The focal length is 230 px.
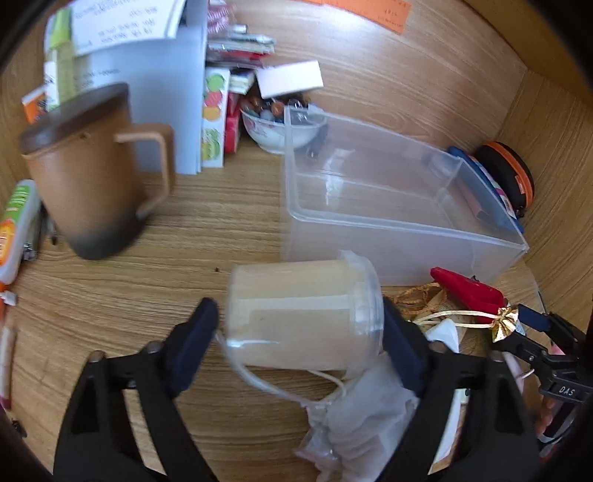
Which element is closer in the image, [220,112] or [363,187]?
[220,112]

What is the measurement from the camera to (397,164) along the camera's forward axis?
0.830ft

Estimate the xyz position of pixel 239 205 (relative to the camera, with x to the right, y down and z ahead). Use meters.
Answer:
(-0.052, -0.031, 0.202)

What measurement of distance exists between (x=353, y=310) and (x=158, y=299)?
124 mm

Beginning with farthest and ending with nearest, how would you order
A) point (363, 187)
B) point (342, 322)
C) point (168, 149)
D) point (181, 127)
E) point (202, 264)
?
point (363, 187), point (181, 127), point (202, 264), point (168, 149), point (342, 322)

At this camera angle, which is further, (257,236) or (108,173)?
(257,236)

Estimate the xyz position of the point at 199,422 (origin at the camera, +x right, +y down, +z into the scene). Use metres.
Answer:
(-0.054, 0.102, 0.088)

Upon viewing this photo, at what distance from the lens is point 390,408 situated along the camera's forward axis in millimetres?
76

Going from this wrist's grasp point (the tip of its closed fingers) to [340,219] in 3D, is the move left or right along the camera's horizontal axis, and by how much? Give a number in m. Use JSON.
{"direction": "right", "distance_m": 0.021}

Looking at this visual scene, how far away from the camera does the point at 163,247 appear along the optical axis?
0.511 feet

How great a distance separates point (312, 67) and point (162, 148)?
191 millimetres

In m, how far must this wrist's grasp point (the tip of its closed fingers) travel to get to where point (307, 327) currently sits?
0.04

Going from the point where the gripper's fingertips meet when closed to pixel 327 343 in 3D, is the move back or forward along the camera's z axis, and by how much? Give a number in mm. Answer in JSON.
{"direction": "back", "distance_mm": 40}

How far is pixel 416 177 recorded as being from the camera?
0.886 ft

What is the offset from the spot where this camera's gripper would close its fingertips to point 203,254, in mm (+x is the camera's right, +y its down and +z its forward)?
(-69, -24, 31)

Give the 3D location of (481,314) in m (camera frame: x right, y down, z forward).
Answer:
(0.136, 0.054, 0.119)

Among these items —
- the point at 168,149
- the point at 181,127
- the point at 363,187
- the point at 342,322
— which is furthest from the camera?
the point at 363,187

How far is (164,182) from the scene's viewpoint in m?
0.13

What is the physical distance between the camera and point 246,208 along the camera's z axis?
201 mm

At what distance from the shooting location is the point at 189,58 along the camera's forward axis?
0.13 meters

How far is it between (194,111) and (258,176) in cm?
10.0

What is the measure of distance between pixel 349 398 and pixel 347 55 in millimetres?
370

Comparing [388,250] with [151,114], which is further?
[151,114]

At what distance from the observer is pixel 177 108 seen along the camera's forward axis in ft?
0.55

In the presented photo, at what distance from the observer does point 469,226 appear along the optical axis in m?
0.24

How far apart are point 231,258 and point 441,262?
0.16m

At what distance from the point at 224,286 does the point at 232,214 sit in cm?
7.0
